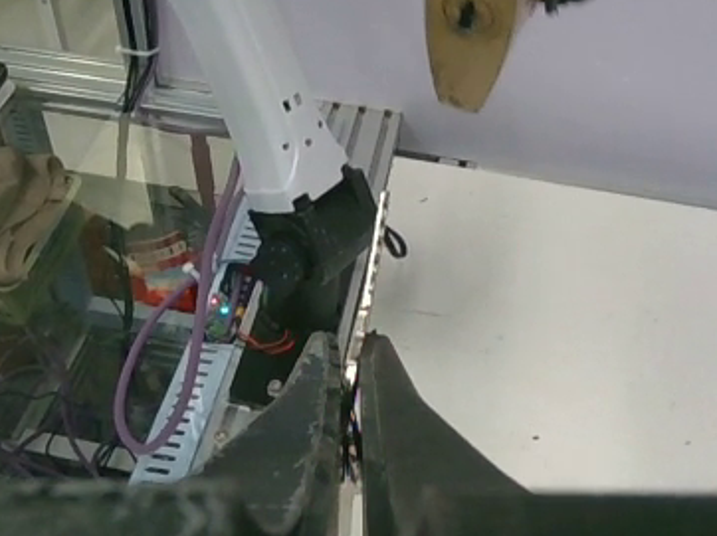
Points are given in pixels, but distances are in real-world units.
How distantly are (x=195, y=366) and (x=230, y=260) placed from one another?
120 millimetres

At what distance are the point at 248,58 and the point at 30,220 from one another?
0.597 metres

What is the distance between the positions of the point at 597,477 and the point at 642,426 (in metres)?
0.064

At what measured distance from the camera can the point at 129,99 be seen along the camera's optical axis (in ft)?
2.762

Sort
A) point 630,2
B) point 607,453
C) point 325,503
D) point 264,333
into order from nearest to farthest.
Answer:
point 325,503, point 607,453, point 264,333, point 630,2

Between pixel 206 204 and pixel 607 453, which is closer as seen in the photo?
pixel 607 453

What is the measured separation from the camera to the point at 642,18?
2.432 ft

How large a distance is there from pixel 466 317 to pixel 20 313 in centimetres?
57.2

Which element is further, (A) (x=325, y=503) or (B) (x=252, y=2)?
(B) (x=252, y=2)

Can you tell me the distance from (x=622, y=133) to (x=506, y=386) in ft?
1.214

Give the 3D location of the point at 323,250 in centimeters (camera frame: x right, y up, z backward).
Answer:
(-2.4, 1.3, -54.2)

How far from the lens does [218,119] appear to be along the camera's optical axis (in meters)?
0.839

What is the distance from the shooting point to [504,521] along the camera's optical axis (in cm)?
3.4

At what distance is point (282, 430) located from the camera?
0.096 metres

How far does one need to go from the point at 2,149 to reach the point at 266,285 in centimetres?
61.1

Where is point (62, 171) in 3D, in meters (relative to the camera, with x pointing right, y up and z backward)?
(-0.392, 0.128, -1.017)

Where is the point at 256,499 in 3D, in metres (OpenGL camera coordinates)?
(-0.010, -0.022, -0.072)

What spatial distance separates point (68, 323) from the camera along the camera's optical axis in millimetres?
974

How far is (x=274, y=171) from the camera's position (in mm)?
518

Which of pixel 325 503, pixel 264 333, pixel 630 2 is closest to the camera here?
pixel 325 503

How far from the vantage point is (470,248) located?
724mm

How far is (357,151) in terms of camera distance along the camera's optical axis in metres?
0.817

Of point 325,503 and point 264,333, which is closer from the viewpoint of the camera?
point 325,503
